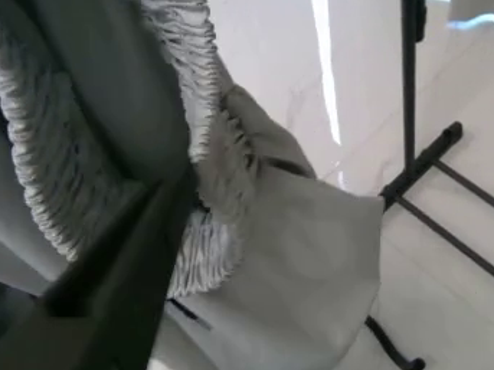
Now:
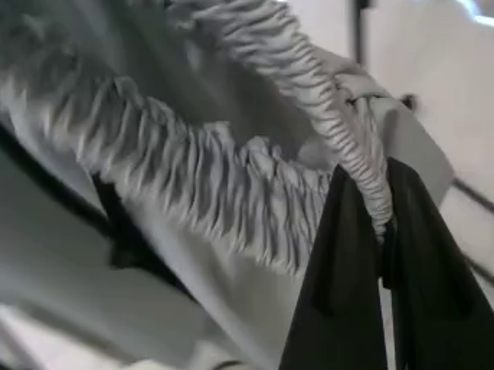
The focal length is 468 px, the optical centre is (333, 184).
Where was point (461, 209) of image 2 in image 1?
out of view
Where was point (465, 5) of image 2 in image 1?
out of view
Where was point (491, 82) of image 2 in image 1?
out of view
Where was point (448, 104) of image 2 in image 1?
out of view
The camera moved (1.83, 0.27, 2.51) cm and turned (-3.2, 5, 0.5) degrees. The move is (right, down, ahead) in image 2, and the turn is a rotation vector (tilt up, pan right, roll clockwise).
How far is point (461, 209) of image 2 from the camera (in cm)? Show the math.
In image 1: out of view, so can't triangulate
Depth ≈ 108.9 cm
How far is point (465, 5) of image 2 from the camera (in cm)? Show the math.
In image 1: out of view, so can't triangulate
Depth ≈ 138.2 cm
